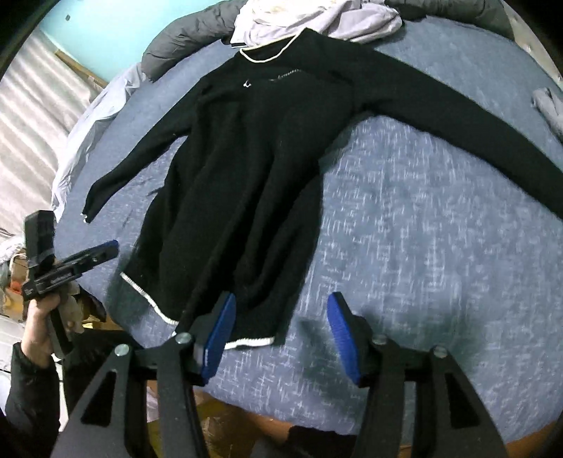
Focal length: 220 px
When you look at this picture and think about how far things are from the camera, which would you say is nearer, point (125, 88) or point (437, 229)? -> It looks like point (437, 229) is nearer.
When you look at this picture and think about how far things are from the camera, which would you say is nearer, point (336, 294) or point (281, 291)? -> It looks like point (336, 294) is nearer.
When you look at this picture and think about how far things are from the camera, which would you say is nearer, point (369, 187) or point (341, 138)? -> It looks like point (369, 187) is nearer.
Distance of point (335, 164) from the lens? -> 9.4in or so.
